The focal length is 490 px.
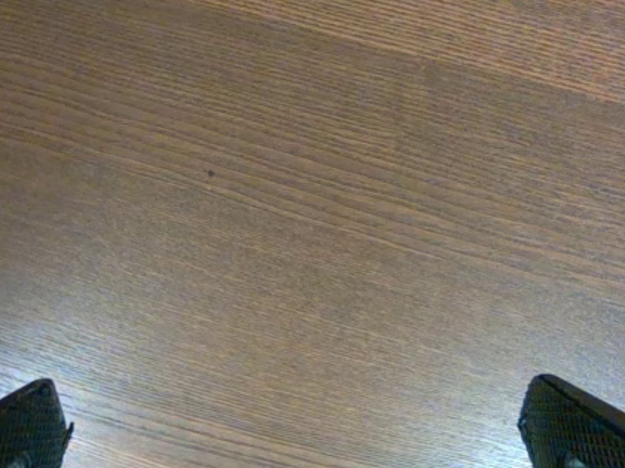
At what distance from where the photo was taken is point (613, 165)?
0.852ft

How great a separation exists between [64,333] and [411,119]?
24.8cm

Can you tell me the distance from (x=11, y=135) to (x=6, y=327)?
122 mm

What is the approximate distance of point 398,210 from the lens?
0.273 meters

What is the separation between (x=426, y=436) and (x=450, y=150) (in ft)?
0.548

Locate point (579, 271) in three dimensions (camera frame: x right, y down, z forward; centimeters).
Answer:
(14.7, 2.0, 26.8)

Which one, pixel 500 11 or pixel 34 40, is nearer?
pixel 500 11

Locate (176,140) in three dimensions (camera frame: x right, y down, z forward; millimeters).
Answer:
(-80, -55, 280)

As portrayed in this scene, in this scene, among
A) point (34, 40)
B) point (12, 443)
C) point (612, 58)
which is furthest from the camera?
point (34, 40)

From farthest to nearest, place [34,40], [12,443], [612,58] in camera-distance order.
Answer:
[34,40] → [612,58] → [12,443]

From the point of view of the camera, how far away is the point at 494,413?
0.925 ft

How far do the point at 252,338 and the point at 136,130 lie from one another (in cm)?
14.1

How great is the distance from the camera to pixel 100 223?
11.41 inches

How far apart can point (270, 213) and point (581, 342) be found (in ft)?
0.621

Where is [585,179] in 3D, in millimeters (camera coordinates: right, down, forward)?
(146, -30, 262)

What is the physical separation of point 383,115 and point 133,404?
23.4cm

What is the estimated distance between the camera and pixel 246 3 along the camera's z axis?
0.267 meters

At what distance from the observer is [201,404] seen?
29.8cm

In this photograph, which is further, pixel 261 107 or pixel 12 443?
pixel 261 107

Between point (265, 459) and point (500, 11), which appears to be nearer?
point (500, 11)

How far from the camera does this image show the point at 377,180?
0.272 m

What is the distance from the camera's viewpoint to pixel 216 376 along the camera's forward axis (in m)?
0.295

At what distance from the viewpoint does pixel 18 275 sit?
299 millimetres
